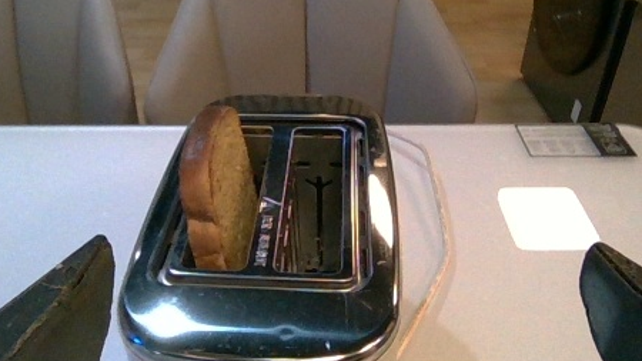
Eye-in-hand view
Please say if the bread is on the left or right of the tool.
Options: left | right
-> left
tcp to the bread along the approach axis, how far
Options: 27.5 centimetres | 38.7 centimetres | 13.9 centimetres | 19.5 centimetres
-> 19.5 centimetres
